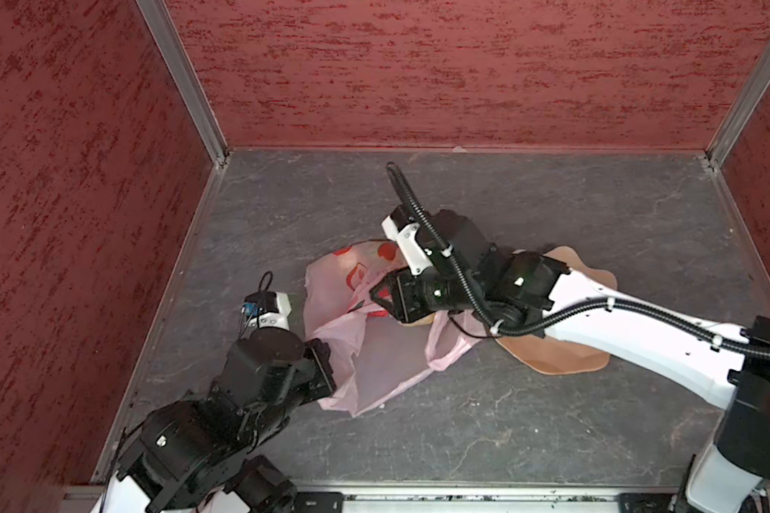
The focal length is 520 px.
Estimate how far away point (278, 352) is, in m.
0.520
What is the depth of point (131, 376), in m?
0.944
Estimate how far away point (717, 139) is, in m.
1.238
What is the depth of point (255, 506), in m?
0.635
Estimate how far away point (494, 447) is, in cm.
82.7
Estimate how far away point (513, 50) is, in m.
1.057
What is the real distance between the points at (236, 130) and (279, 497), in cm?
84.0
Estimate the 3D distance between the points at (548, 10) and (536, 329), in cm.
68.0
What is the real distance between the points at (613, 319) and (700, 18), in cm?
76.0
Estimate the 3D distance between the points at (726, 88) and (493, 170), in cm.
53.7
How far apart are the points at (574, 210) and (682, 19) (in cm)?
43.0
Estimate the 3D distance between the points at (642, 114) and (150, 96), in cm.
103.3
